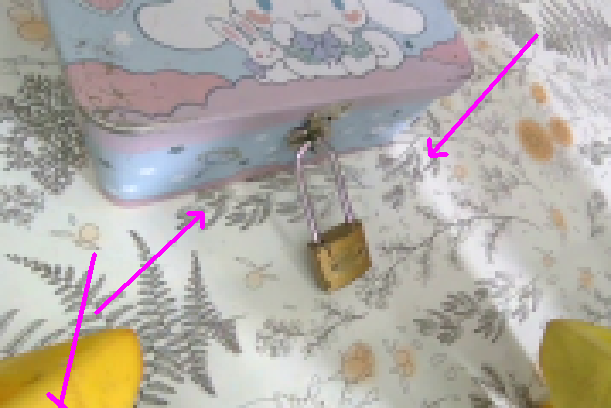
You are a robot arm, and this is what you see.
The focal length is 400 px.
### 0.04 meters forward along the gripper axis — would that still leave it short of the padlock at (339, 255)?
yes

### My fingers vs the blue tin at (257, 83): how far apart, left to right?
left 0.028 meters

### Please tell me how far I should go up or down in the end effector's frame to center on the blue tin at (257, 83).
up 0.047 meters

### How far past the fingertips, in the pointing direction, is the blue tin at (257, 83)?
0.073 meters

